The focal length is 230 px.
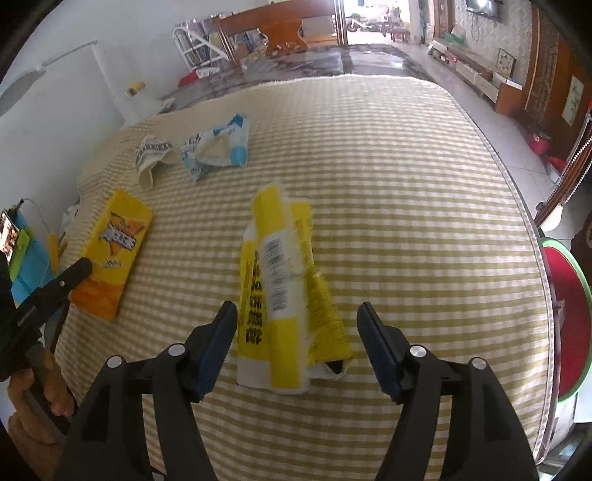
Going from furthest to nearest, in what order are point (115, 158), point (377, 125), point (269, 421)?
point (115, 158) → point (377, 125) → point (269, 421)

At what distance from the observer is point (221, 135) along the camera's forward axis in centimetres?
22.4

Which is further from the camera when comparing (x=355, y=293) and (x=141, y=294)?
(x=141, y=294)

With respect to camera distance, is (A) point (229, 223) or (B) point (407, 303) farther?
(A) point (229, 223)

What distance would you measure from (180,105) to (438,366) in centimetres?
66.8

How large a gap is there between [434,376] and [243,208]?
0.191 m

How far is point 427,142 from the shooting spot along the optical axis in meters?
0.194

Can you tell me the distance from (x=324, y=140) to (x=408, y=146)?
0.090 metres

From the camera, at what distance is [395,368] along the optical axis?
67 mm

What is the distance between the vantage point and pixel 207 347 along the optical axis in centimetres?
7.6

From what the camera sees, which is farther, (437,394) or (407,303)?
(407,303)

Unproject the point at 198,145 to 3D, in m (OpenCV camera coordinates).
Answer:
(-0.113, -0.119, 0.224)

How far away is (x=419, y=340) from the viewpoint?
0.119 meters

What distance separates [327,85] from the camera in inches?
11.76

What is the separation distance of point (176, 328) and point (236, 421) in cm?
8.9

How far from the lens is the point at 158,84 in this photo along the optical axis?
661 mm

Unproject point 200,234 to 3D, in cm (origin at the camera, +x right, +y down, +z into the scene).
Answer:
(-9.0, -1.4, 20.0)

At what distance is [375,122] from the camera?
0.225 m

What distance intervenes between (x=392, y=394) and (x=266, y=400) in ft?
0.303

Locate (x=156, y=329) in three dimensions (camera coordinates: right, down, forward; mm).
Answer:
(-124, 71, 164)

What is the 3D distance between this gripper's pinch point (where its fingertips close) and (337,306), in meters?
0.029

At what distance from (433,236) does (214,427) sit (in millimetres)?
213

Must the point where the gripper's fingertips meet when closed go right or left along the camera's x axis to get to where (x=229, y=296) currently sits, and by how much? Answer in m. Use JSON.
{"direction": "left", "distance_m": 0.052}

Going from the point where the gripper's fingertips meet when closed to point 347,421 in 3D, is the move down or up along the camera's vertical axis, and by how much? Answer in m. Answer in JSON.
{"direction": "down", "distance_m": 0.068}

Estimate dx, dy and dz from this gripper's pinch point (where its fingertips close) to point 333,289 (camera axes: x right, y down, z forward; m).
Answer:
(0.024, -0.010, 0.020)

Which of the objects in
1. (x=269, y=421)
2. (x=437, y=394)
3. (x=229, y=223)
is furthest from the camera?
(x=229, y=223)

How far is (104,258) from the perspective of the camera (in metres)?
0.164
